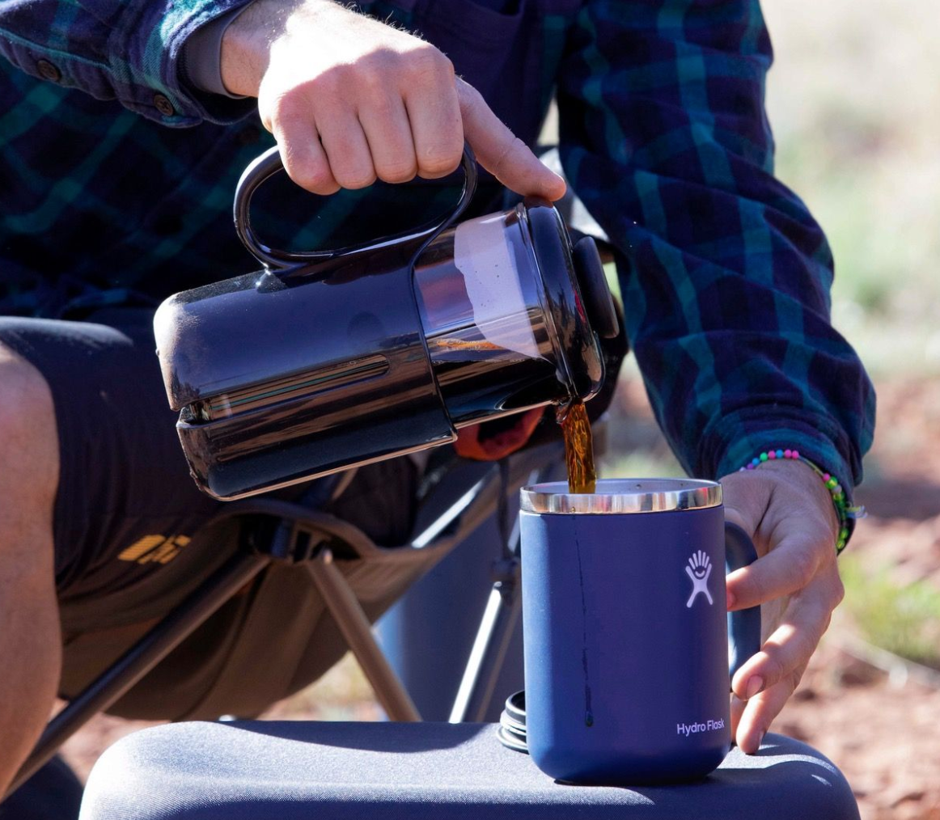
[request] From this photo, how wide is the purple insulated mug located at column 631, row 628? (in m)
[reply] Roughly 0.107 m
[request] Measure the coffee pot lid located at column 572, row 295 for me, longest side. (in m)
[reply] Roughly 0.096 m
